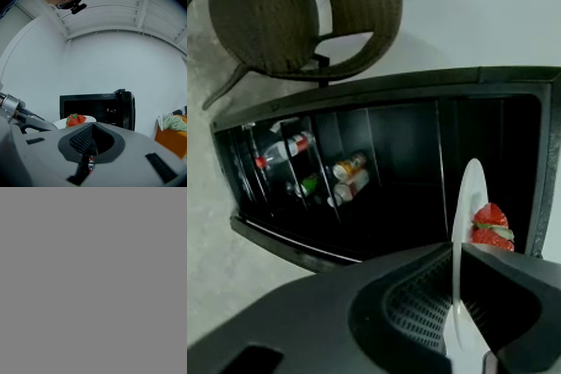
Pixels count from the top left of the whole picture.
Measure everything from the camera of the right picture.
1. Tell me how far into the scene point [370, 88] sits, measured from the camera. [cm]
25.4 centimetres
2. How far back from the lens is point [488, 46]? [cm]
49.7 centimetres
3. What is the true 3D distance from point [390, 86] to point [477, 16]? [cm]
67.9 centimetres
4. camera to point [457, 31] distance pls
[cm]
54.1 centimetres
